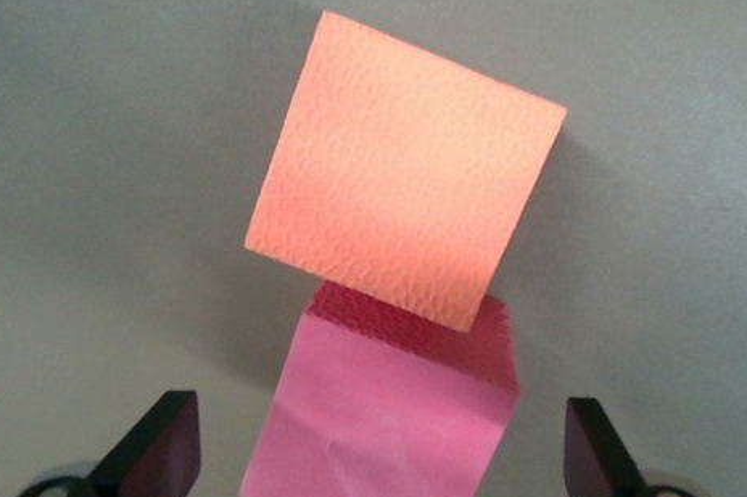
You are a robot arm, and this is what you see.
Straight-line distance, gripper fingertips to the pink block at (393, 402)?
About 0.4 inches.
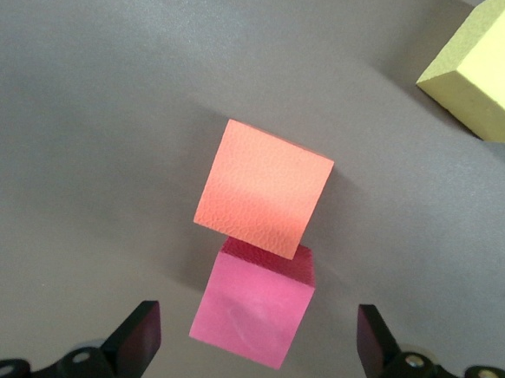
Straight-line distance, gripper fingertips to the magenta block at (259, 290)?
About 1.2 inches.
